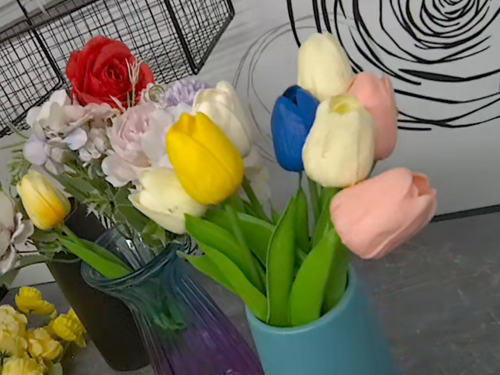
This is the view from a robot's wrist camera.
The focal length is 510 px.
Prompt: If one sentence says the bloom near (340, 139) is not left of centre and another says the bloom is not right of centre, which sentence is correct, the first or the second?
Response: The first.

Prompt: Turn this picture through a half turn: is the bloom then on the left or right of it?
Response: Left.

